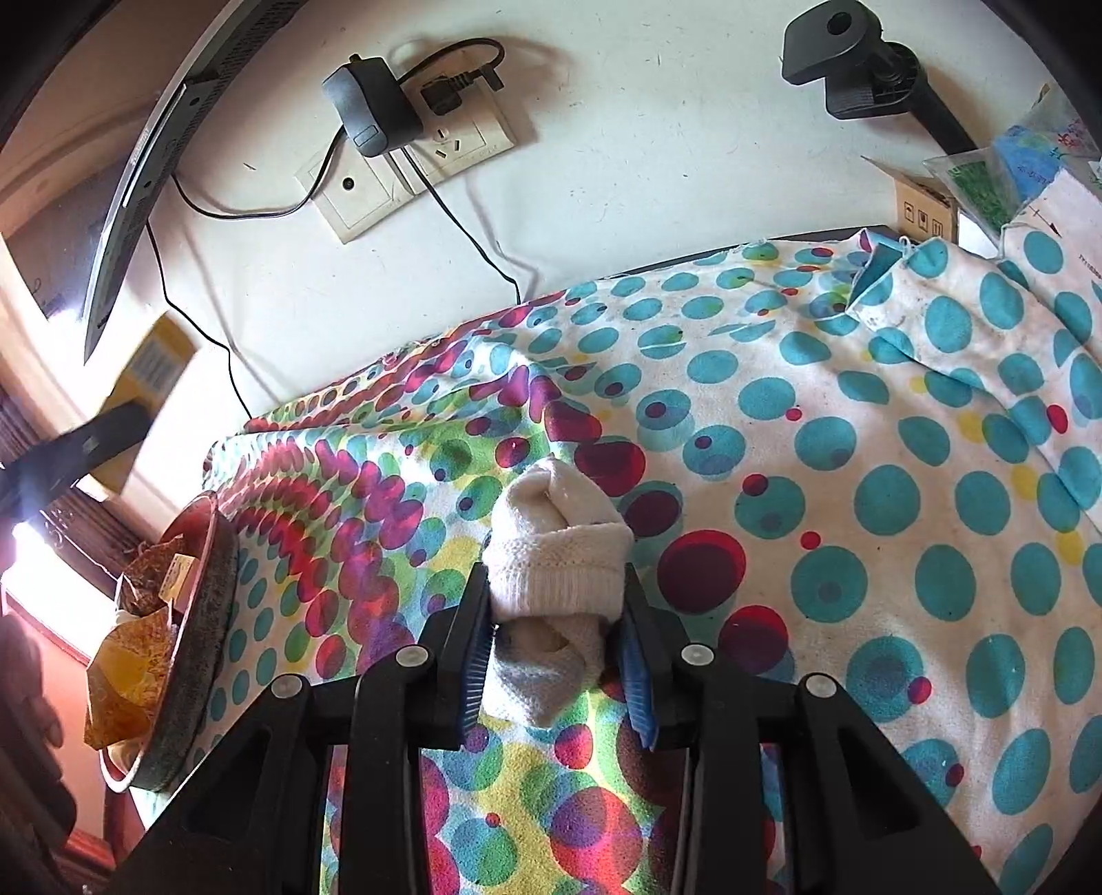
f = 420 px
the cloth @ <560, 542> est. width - 3 centimetres.
